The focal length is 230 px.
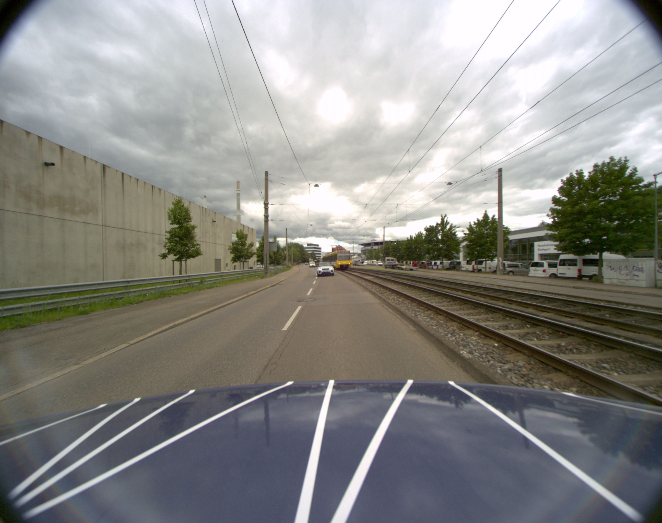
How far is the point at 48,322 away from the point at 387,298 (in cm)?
1053

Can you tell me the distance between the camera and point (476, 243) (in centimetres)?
2863

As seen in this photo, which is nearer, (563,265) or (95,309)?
(95,309)

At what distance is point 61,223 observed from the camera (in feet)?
37.9

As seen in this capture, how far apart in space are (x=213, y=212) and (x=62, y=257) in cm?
1608

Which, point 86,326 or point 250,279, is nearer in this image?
point 86,326

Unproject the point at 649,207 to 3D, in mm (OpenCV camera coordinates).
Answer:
(19970, -3537, 14643)

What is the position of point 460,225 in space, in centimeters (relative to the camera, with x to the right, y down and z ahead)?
(2174, -645, 3941)

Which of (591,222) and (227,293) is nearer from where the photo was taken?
(227,293)

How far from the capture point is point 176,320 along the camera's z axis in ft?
23.0

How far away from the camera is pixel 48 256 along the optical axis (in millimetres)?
10984

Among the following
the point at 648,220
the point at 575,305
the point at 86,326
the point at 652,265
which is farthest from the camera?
the point at 648,220

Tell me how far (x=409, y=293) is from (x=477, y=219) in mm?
24423

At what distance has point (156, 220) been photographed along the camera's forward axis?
17.8 meters

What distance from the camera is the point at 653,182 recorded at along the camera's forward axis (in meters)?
14.4

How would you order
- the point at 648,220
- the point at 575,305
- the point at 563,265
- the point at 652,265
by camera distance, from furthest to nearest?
the point at 563,265, the point at 648,220, the point at 652,265, the point at 575,305

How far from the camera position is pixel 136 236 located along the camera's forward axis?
16.0 metres

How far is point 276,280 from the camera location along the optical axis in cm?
2163

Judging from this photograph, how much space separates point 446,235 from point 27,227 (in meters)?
42.6

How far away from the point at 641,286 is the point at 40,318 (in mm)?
26348

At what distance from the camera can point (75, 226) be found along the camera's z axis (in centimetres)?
1214

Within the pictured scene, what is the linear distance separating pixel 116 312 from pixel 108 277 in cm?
852

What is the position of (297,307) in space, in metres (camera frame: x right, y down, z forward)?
(-1.32, 1.67, 8.91)
